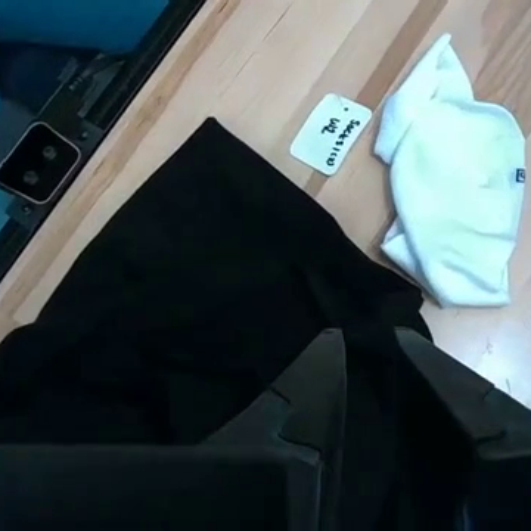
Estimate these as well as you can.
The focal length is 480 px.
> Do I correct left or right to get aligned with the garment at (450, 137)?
Right
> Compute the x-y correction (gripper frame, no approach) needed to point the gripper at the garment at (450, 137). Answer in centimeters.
6.8 cm to the right; 2.9 cm up
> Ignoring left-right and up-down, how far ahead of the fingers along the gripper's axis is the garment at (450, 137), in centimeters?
19.2 cm
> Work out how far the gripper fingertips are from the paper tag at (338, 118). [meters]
0.219 m
